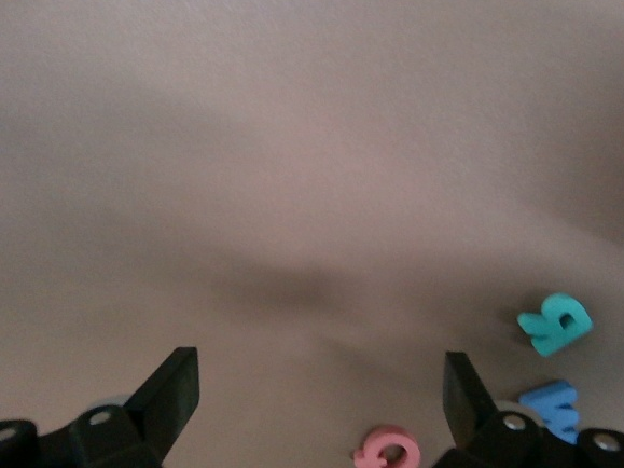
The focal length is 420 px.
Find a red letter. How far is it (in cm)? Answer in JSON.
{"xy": [387, 451], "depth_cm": 25.1}
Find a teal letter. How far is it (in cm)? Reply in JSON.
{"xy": [556, 325], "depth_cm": 23.2}
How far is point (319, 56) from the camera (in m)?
0.21
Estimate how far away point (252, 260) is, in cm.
22.7
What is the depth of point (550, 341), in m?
0.23
